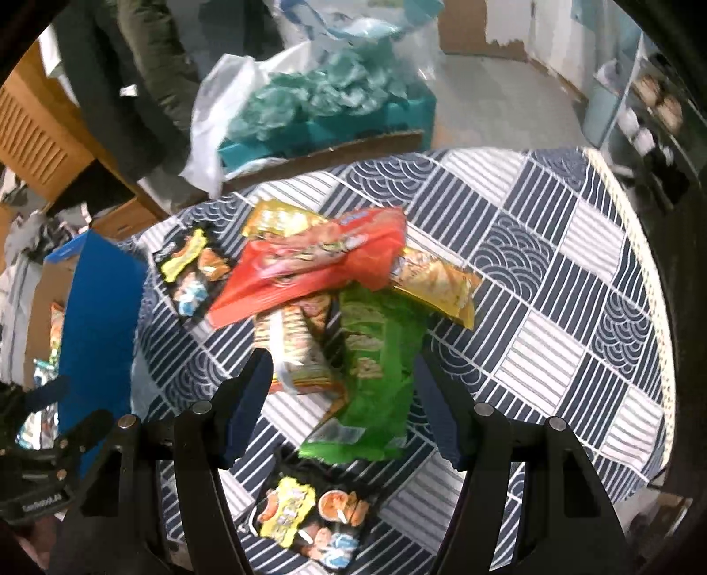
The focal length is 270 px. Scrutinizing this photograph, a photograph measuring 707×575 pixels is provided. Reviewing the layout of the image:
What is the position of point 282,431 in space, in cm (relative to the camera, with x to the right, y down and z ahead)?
(-5.2, 12.5, 20.7)

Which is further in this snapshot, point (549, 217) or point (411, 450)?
point (549, 217)

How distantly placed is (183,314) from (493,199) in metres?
0.33

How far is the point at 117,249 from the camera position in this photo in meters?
0.25

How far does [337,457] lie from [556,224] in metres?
0.29

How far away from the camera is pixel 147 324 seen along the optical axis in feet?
0.83

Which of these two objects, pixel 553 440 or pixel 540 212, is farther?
pixel 540 212

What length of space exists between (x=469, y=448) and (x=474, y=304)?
17.5 cm

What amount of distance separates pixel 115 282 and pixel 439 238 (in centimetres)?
36.2

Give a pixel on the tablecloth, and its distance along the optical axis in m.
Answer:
(553, 310), 0.192 m

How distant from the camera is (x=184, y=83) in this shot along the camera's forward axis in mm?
303

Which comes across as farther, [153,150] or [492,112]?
[492,112]

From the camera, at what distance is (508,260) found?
21.8 centimetres

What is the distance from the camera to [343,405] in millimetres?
166

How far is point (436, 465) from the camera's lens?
0.561ft

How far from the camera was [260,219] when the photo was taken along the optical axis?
245 millimetres

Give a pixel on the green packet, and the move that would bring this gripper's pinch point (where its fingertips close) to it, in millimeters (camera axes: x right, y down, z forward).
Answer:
(376, 367), offset (20, 14, 35)

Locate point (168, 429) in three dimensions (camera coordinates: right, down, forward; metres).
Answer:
(-0.056, 0.046, 0.066)

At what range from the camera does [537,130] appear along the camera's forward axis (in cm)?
70.0
